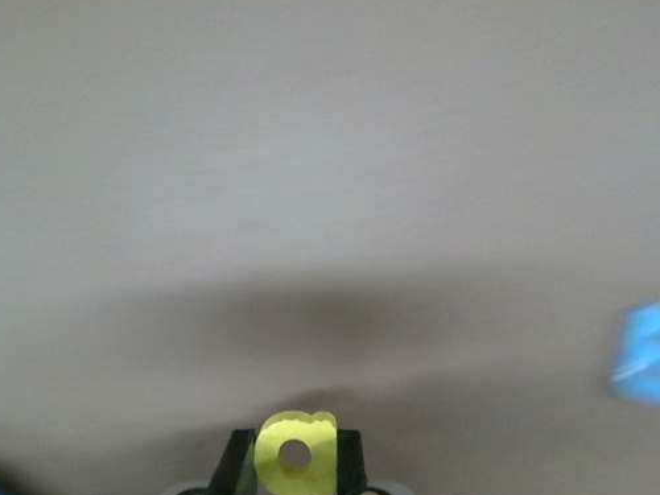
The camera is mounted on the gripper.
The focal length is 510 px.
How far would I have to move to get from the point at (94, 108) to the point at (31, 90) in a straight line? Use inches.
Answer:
~1.0 in
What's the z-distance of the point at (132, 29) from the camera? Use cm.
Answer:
~19.8 cm
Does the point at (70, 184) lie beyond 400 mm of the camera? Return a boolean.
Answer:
false
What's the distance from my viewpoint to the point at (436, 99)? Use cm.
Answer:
~20.5 cm
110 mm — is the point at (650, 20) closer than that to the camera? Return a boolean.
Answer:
false
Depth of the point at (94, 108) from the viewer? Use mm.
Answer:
~198 mm
